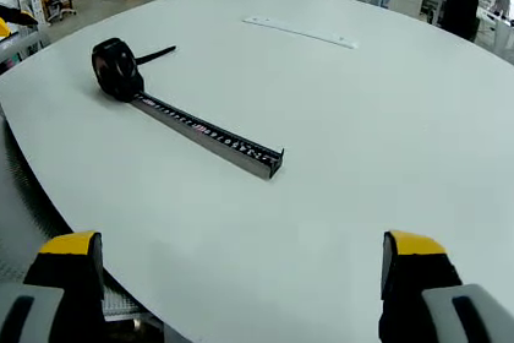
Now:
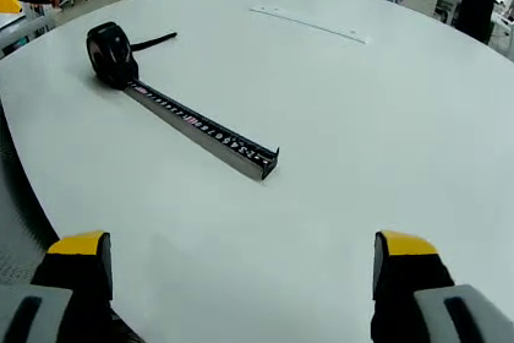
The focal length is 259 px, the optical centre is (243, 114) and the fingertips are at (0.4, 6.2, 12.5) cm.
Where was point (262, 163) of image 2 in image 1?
[269, 163]
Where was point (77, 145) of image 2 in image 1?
[90, 155]
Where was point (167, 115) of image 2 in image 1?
[175, 124]
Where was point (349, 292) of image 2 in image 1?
[350, 291]
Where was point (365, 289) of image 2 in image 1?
[372, 288]
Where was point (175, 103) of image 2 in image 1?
[183, 113]
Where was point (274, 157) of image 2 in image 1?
[280, 157]
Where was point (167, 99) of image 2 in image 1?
[174, 110]
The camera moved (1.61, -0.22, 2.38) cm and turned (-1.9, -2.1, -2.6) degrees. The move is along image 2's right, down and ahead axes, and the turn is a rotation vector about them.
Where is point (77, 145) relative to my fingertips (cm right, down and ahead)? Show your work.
In image 1: (90, 155)
Lens distortion: too large to triangulate
Estimated depth ≈ 25.1 cm
Right of the camera ≈ -19.0 cm
Down from the camera ≈ 3.5 cm
Offset = (right, down, depth) - fingertips = (-19.0, 3.5, 25.1) - (0.4, 6.2, 12.5) = (-19.4, -2.7, 12.6) cm
Is that point where the fingertips would close? no
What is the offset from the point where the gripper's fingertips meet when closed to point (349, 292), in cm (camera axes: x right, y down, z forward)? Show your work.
In image 1: (350, 291)
Lens distortion: too large to triangulate
Estimated depth ≈ 14.7 cm
Right of the camera ≈ 7.8 cm
Down from the camera ≈ 13.2 cm
Offset = (right, down, depth) - fingertips = (7.8, 13.2, 14.7) - (0.4, 6.2, 12.5) = (7.4, 7.0, 2.2) cm
Is that point where the fingertips would close? no
